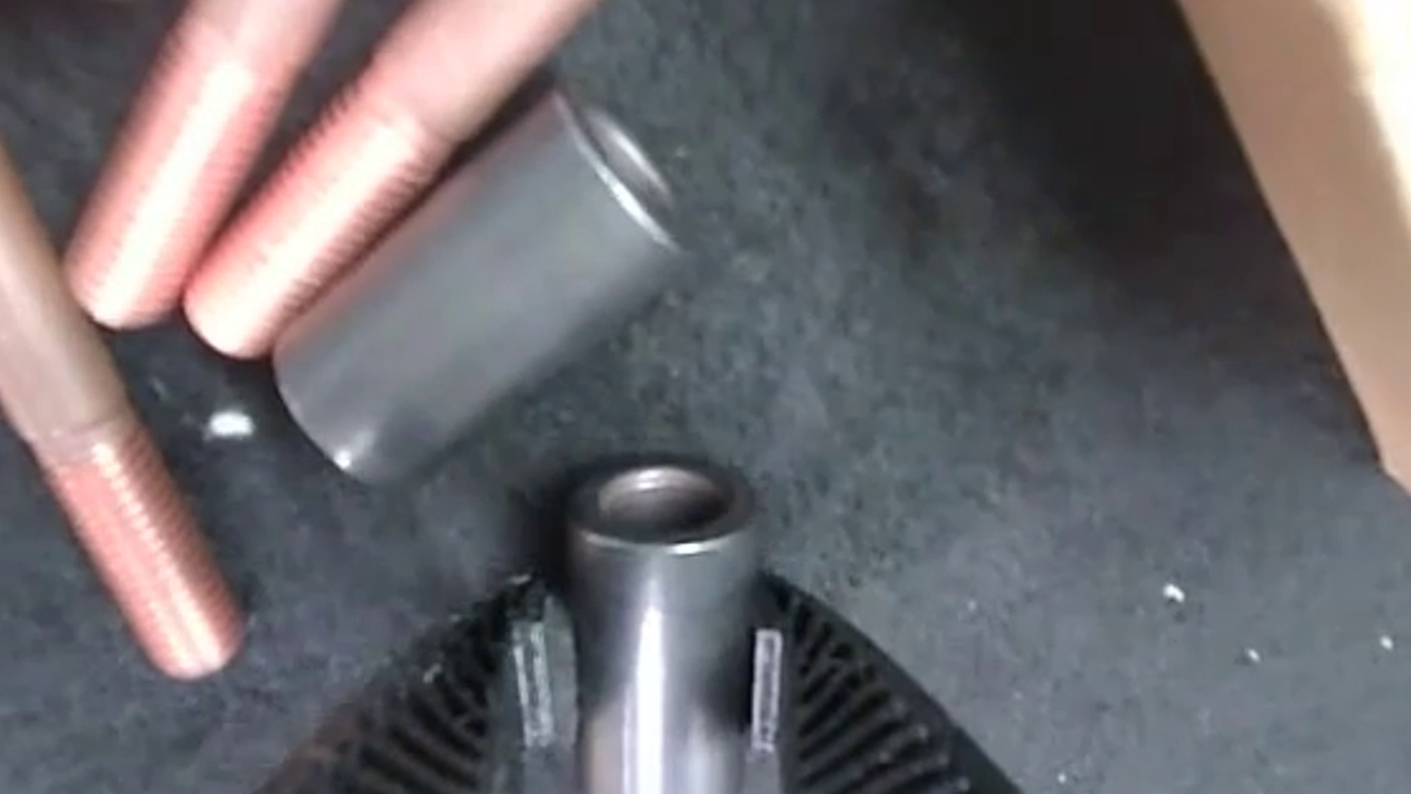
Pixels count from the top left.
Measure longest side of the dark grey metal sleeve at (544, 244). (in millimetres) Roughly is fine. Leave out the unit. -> 43
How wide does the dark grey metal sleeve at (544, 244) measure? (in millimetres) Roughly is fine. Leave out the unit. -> 20
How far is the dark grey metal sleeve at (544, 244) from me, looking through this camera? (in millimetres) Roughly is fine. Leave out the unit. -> 106
